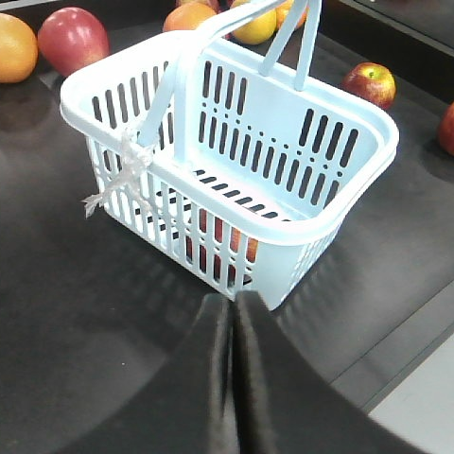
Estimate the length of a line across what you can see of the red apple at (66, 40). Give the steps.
Actual size ≈ 9.1 cm
Opposite edges: (42, 53), (101, 24)
Apparent size = √((101 - 42)² + (53 - 24)²) = 66 px
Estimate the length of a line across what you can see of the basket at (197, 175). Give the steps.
Actual size ≈ 24.9 cm
Opposite edges: (122, 222), (339, 89)
Apparent size = √((339 - 122)² + (222 - 89)²) = 255 px
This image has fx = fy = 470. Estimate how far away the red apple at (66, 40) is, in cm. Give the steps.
Depth = focal length × actual size / apparent size = 470 × 9.1 / 66 = 64.8 cm
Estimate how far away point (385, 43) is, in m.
0.78
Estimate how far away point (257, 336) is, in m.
0.09
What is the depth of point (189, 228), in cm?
40.7
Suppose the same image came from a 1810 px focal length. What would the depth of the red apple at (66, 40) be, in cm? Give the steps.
Depth = focal length × actual size / apparent size = 1810 × 9.1 / 66 = 249.6 cm
